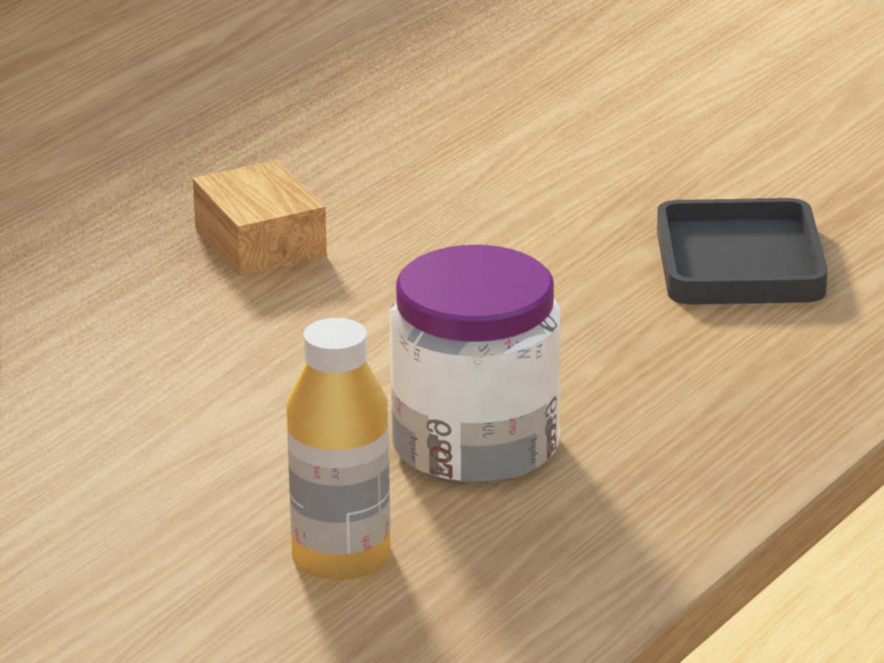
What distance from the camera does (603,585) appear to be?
157.7cm

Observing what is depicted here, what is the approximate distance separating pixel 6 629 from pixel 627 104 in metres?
0.67

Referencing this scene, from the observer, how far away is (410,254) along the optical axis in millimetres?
1879

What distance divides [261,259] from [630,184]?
243mm

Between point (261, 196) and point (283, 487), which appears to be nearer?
point (283, 487)

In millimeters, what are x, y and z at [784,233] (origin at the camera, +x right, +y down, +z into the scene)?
(200, -57, 1891)

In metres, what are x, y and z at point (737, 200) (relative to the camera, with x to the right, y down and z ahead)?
(0.174, -0.077, 1.903)

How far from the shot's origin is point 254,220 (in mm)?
1848

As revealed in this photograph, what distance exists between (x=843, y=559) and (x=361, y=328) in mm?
1746

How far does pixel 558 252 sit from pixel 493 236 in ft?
0.14

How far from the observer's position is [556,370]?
65.07 inches

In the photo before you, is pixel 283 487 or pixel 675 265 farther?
pixel 675 265

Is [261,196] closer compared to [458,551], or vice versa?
[458,551]

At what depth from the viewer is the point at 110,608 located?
1.56 metres

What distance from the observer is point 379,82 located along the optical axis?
2086mm

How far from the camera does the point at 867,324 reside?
1.80 metres

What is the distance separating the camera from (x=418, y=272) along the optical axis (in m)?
1.65
